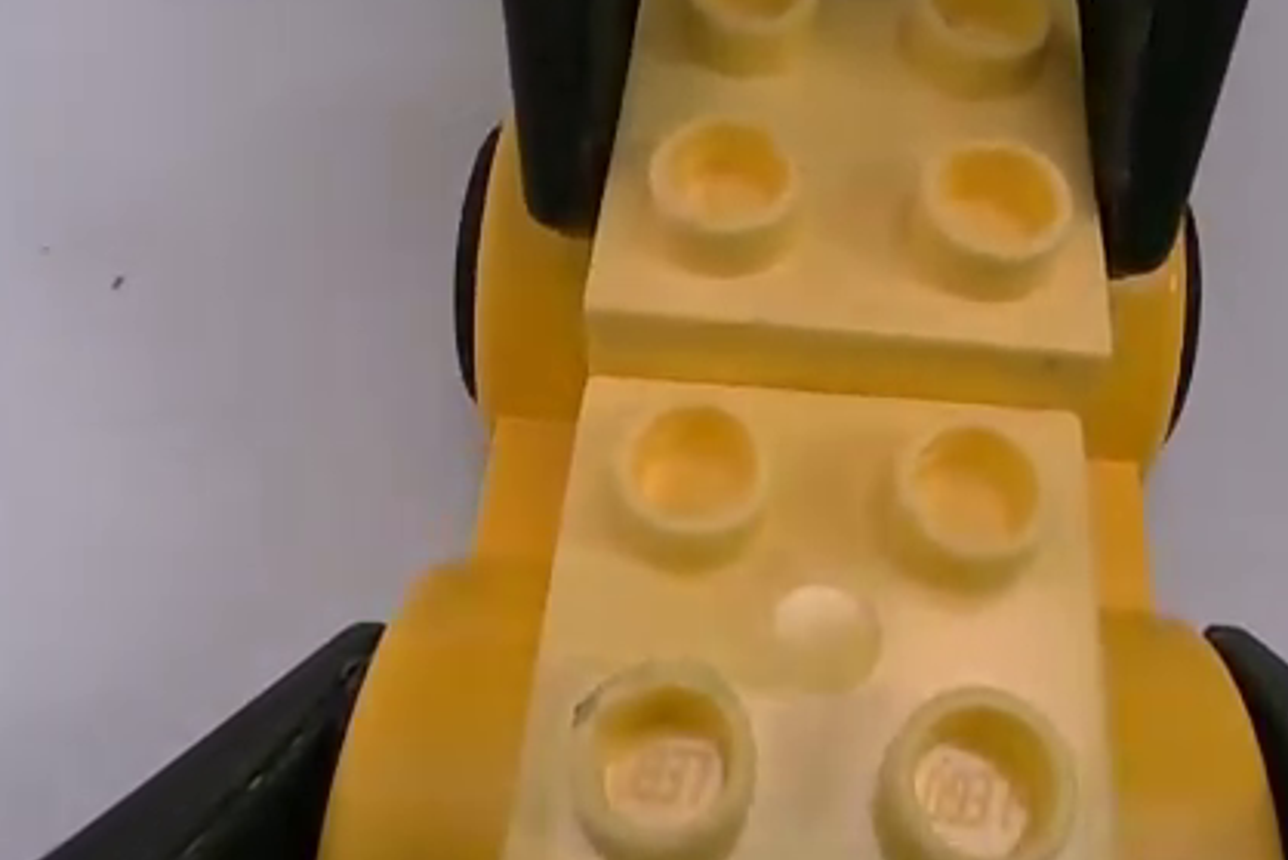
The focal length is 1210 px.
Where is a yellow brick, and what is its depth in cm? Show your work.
Location: (821, 765)
Edge pixels: (534, 682), (1101, 682)
Size in pixels = 1101 − 534 = 567 px
True size ≈ 3.1 cm
Depth = focal length × true size / size in pixels = 1210 × 3.1 / 567 = 6.6 cm
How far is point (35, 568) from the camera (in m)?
0.105
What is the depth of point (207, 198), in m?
0.128
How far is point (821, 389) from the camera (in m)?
0.076
